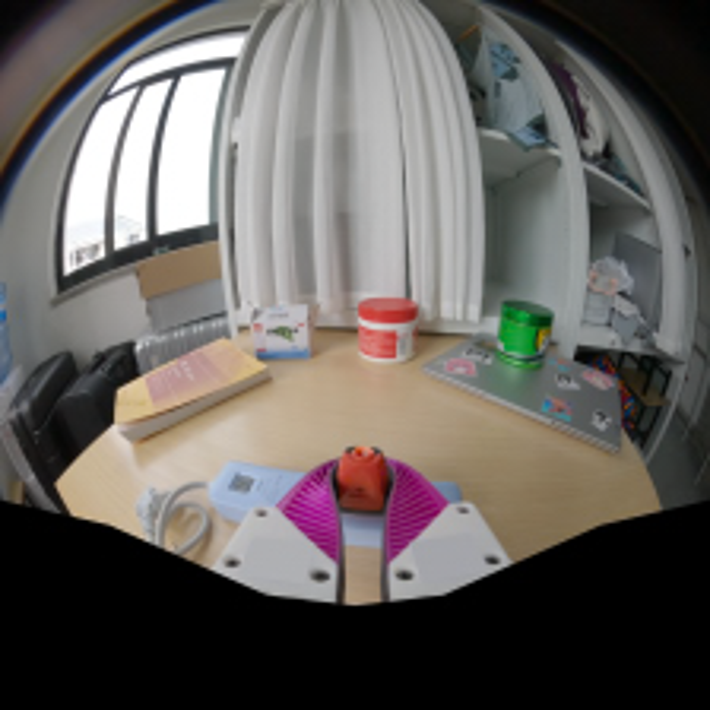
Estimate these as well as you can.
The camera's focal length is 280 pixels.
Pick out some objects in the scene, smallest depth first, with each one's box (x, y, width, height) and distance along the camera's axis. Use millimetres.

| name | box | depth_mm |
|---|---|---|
| gray laptop | [425, 336, 196, 117] | 276 |
| green jar | [498, 301, 57, 67] | 353 |
| yellow book | [114, 339, 155, 102] | 382 |
| red-lidded white jar | [358, 298, 60, 63] | 412 |
| cardboard box | [250, 304, 67, 54] | 454 |
| cardboard box | [136, 241, 86, 60] | 689 |

